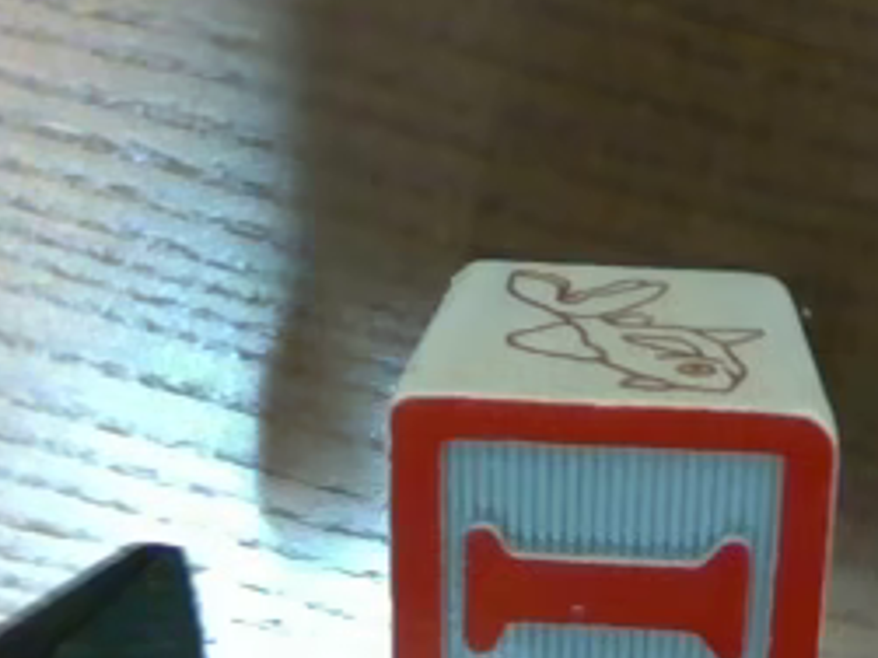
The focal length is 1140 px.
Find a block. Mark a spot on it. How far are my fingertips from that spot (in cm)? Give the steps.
Where the fingertips would meet: pixel (590, 606), depth ~ 9.5 cm
Block: pixel (613, 425), depth ~ 7.3 cm
Ahead = object depth - fingertip depth = 7.3 - 9.5 = -2.2 cm
Right of the fingertips ~ 0.2 cm
Down from the fingertips ~ -1.9 cm
Total distance = sqrt(ahead**2 + right**2 + down**2) = sqrt((-2.2)**2 + 0.2**2 + (-1.9)**2) = 2.9 cm
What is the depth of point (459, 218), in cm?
10.3
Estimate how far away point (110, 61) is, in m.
0.101
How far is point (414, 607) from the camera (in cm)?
7.7
